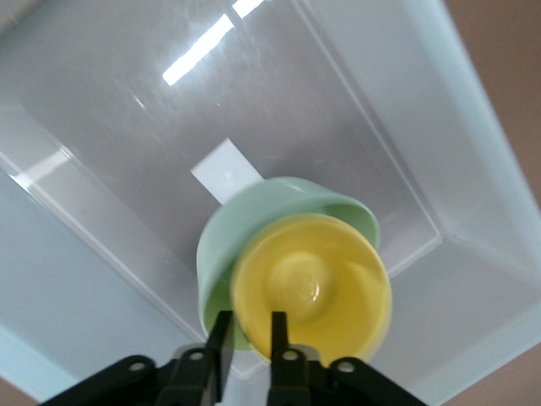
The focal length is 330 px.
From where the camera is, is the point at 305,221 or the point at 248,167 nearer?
the point at 305,221

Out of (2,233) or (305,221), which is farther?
(2,233)

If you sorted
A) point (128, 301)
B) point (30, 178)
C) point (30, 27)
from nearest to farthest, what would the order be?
point (30, 27) → point (30, 178) → point (128, 301)

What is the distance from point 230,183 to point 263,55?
0.086 metres

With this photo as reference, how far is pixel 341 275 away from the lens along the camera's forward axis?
0.187 meters

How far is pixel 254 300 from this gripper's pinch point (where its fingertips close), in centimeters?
1.5

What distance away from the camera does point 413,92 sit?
18.9 centimetres

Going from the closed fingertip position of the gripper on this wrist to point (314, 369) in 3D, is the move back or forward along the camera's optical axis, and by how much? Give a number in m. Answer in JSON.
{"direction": "back", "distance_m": 0.048}

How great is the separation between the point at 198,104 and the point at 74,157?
0.089 meters

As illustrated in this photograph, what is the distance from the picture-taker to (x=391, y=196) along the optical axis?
0.247 metres

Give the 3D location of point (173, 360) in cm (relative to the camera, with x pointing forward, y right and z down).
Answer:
(12.0, -3.7, 5.7)

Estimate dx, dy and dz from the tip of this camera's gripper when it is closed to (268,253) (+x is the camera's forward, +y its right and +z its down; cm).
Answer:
(1.0, 0.8, -3.7)

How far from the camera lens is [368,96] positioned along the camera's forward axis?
0.222 m

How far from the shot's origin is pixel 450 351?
0.216 metres

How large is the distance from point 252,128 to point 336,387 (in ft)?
0.538

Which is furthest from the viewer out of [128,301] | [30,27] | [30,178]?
[128,301]

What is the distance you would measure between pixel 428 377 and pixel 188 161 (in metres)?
0.215

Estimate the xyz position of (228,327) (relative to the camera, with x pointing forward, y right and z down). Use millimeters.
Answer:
(146, -20, 54)

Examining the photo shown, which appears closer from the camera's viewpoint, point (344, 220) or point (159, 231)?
point (344, 220)

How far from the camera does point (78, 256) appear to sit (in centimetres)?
22.8

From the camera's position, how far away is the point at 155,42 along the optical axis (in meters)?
0.198

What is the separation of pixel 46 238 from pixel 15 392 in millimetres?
146

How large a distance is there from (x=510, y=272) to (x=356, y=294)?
0.123 m

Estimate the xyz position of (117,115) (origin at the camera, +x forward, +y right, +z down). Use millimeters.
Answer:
(209, -100, -58)

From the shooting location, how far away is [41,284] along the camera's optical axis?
19.6cm

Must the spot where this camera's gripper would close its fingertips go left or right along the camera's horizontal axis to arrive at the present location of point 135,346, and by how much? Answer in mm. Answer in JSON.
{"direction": "left", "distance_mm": 85}

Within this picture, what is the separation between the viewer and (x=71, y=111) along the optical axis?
0.205 meters
